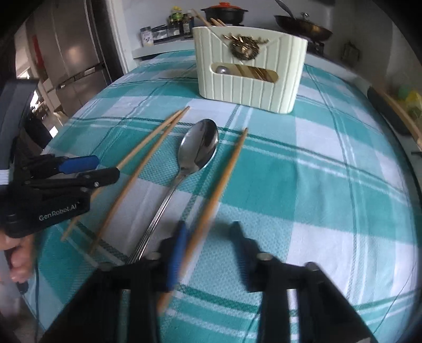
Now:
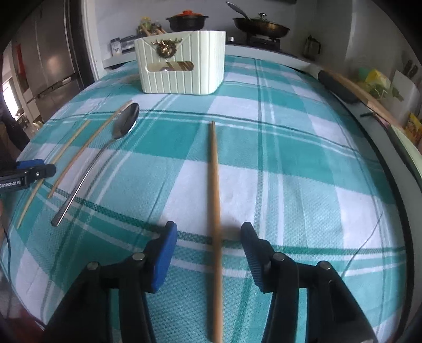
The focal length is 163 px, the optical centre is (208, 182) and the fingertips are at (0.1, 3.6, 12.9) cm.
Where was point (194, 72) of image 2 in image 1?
[278, 86]
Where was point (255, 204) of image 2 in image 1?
[351, 271]
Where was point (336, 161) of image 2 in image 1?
[398, 213]
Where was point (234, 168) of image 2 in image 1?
[338, 233]
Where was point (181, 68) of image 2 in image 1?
[255, 76]
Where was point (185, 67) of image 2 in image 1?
[258, 74]
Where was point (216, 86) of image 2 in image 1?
[293, 103]
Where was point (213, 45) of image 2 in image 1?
[303, 54]
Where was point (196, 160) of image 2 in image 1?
[305, 222]
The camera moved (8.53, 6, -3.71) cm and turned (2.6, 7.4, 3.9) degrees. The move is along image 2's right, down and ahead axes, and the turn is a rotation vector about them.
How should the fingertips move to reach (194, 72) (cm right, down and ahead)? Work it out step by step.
In image 1: (278, 86)
Lens distortion: too large to triangulate
Estimated depth ≈ 23.2 cm
Right of the camera ≈ -2.3 cm
Down from the camera ≈ -18.8 cm
Offset = (right, down, depth) − fingertips = (-2.3, -18.8, 23.2) − (0.1, 3.6, 12.9) = (-2.4, -22.4, 10.3) cm
Between the fingers? no
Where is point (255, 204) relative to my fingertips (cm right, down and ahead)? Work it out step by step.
In image 1: (351, 271)
Lens distortion: too large to triangulate
Estimated depth ≈ 13.9 cm
Right of the camera ≈ 4.3 cm
Down from the camera ≈ 1.9 cm
Offset = (right, down, depth) − fingertips = (4.3, 1.9, 13.9) − (0.1, 3.6, 12.9) = (4.2, -1.7, 1.0) cm
Between the fingers? maybe
